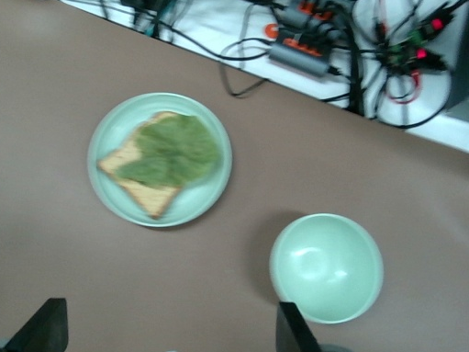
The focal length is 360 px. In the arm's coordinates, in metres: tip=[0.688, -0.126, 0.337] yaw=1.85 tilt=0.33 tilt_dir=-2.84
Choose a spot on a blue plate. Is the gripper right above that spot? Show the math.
Blue plate: at (198, 196)
Where the gripper would land: (190, 290)
Gap right in the picture ≈ 0.013 m
Gap up in the picture ≈ 0.129 m
Picture right, in the arm's axes = (cos(yaw), sin(yaw)) = (cos(1.85), sin(1.85)) = (-0.276, 0.961)
Picture up, in the arm's axes = (-sin(yaw), cos(yaw)) = (-0.961, -0.276)
Move = gap right · picture right + gap up · picture up = 0.013 · (-0.276, 0.961) + 0.129 · (-0.961, -0.276) = (-0.128, -0.023) m
New position = tip + move = (0.688, -0.126) + (-0.128, -0.023) = (0.560, -0.149) m
Length of the move = √((-0.128)² + (-0.023)²) = 0.130 m
Lined up (within 0.02 m)? 0.130 ≥ 0.02, so no
